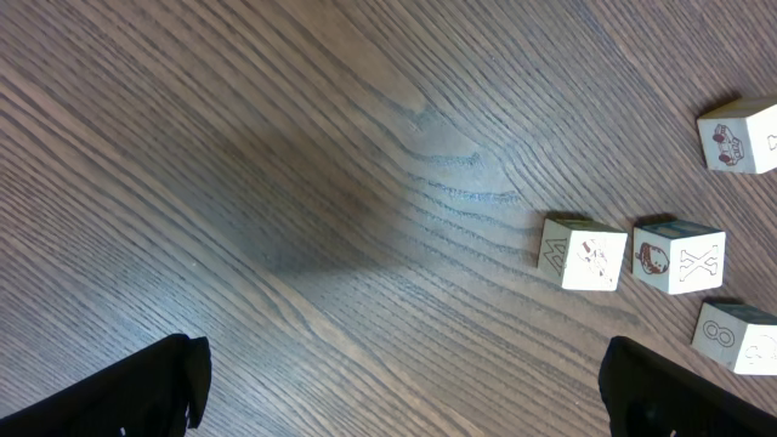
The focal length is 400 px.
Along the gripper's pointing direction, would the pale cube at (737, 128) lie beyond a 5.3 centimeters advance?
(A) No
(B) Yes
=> B
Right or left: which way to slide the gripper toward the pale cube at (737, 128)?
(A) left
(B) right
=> B
